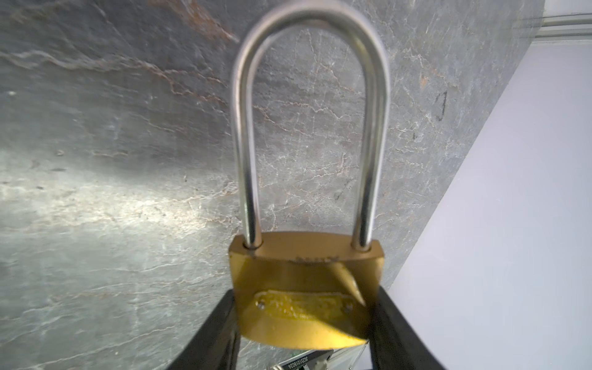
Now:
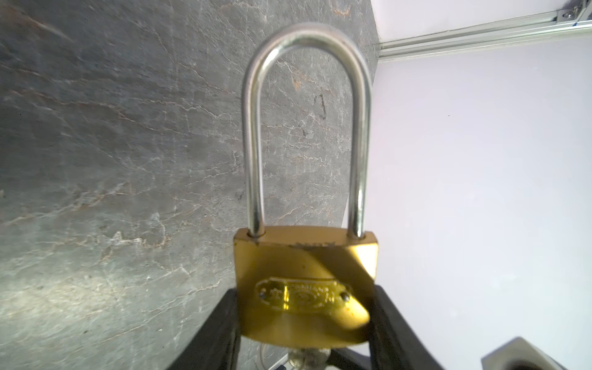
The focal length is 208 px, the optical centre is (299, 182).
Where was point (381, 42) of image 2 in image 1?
[544, 16]
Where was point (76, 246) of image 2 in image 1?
[218, 223]
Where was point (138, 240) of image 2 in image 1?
hidden
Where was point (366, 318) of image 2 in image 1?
moved
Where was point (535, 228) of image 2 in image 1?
out of view
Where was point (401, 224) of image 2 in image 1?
[499, 259]
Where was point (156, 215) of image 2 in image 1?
[272, 206]
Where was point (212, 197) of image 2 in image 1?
[315, 195]
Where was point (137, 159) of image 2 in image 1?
[269, 157]
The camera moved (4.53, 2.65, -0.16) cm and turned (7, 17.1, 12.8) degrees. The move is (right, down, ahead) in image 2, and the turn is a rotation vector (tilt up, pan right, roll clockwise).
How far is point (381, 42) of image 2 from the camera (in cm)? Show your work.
In image 1: (544, 16)
Lens distortion: small, but non-square pixels can throw off triangulation
Depth ~ 60.4 cm
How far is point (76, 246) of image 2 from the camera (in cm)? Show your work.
In image 1: (218, 223)
Lens distortion: small
Without the rotation = (218, 223) rotated by (-7, -17.1, -12.8) degrees = (147, 290)
Parallax in x = 147 - 76 = 71 px
Pixels from centre = 147 - 299 = -152 px
Depth = (focal length * move right - pixels from centre * move ahead) / parallax = (208 * 4.53 - (-152) * (-0.16)) / 71 = (942.24 - 24.32) / 71 = 917.92 / 71 = 12.9 cm
